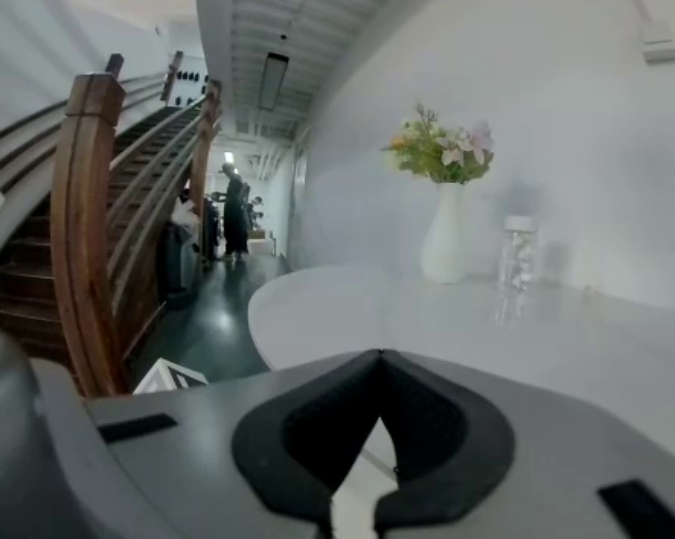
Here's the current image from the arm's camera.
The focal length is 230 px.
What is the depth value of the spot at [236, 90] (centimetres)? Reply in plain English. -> I'd say 268.8 centimeters.
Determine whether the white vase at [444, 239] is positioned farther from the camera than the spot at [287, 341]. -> Yes.
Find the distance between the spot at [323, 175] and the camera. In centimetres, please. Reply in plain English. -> Maybe 218.1 centimeters.
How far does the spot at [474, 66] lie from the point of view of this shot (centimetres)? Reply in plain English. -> The camera is 53.3 centimeters from the spot at [474, 66].
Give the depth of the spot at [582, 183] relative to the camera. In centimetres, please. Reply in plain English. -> Roughly 31.9 centimeters from the viewpoint.
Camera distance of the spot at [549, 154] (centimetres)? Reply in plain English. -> About 38.2 centimeters from the camera.
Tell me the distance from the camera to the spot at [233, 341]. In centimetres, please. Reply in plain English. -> The spot at [233, 341] sits about 163.3 centimeters away.
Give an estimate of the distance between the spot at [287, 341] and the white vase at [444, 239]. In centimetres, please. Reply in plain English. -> About 33.9 centimeters apart.
